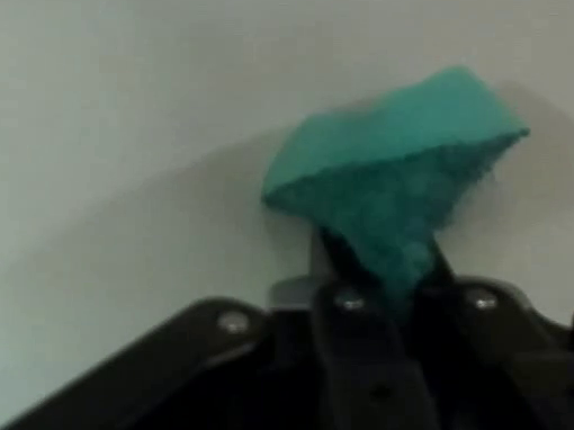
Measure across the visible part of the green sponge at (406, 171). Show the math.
Physical size ~ 3.2 cm
Edges: (329, 111), (455, 208)
Size in pixels = sqrt((455 - 329)**2 + (208 - 111)**2) = 159 px
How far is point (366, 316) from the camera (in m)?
0.123
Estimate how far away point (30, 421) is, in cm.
9.8
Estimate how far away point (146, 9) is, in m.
0.163
